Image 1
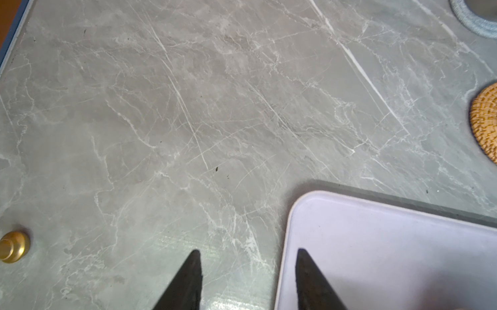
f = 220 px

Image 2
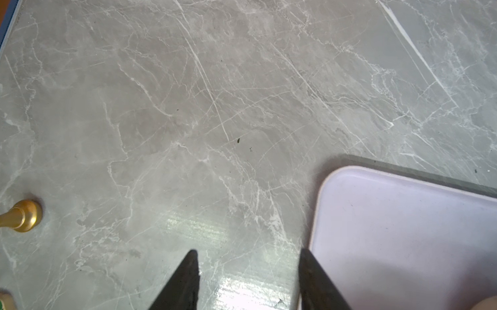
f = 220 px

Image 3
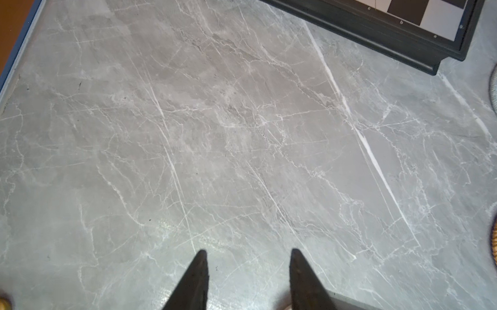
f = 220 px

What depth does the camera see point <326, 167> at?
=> ~25.0 centimetres
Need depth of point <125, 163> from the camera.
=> ~25.7 centimetres
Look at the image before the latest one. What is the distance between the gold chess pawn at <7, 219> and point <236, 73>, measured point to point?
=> ~25.1 centimetres
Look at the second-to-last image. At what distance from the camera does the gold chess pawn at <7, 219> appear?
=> ~21.1 centimetres
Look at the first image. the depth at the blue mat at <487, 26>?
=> ~26.7 centimetres
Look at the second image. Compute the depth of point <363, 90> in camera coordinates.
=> ~22.9 centimetres
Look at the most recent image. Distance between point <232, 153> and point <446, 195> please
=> ~23.7 centimetres
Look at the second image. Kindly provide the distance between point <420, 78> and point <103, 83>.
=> ~34.1 centimetres
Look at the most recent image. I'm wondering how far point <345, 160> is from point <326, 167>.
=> ~2.3 centimetres
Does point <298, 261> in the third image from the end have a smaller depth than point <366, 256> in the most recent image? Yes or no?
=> Yes
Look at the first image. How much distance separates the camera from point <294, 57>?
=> ~27.1 centimetres
